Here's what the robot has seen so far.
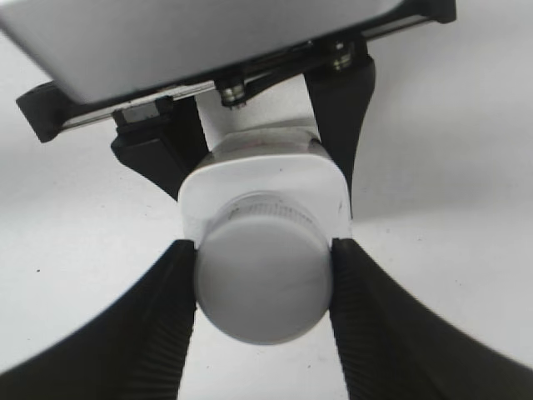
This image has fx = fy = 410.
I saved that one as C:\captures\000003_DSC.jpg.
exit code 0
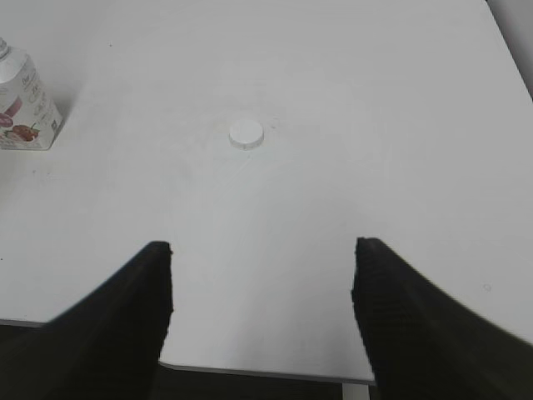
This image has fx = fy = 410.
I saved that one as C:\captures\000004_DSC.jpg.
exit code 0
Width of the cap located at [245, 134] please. 1.6 in
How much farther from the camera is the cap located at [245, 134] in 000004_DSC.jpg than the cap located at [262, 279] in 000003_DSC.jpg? 14.1 in
